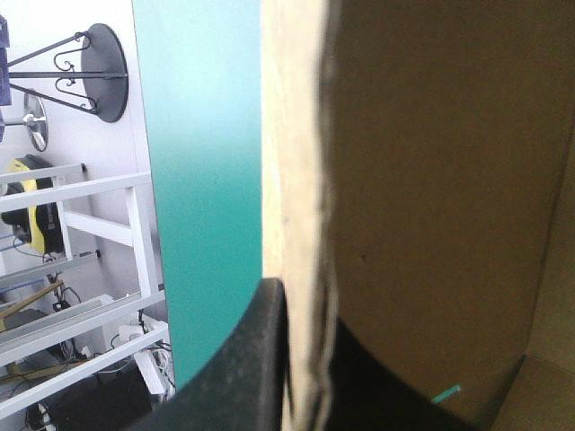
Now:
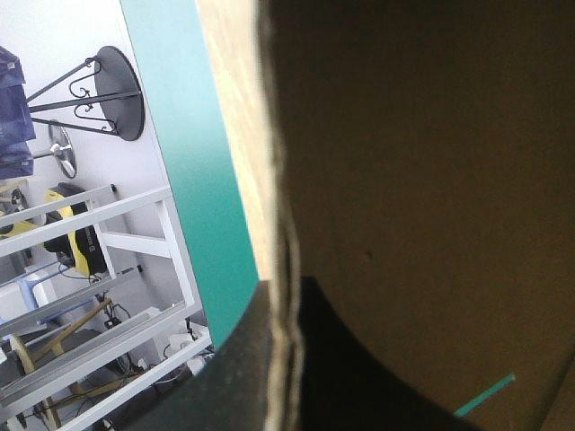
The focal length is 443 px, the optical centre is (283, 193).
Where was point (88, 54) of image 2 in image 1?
[78, 28]
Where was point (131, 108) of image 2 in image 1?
[114, 89]
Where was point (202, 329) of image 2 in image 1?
[154, 323]
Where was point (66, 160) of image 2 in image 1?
[37, 132]
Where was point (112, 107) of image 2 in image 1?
[95, 85]
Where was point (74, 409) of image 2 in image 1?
[8, 390]
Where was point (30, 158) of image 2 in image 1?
[1, 124]
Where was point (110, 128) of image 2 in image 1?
[90, 107]
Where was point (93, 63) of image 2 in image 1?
[83, 38]
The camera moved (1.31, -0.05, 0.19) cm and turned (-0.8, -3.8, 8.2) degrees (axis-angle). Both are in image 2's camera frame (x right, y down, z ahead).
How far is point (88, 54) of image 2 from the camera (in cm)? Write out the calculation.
In image 1: (78, 28)
Lens distortion: small
Corrected for the turn = (78, 28) rotated by (0.8, 3.8, -8.2) degrees = (91, 54)
Shift in x = 91 - 88 = 3 px, too small to triangulate
Estimated depth ~ 226.5 cm
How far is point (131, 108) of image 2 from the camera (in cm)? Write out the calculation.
In image 1: (114, 89)
Lens distortion: small
Corrected for the turn = (114, 89) rotated by (0.8, 3.8, -8.2) degrees = (133, 108)
Shift in x = 133 - 131 = 2 px, too small to triangulate
Estimated depth ~ 209.7 cm
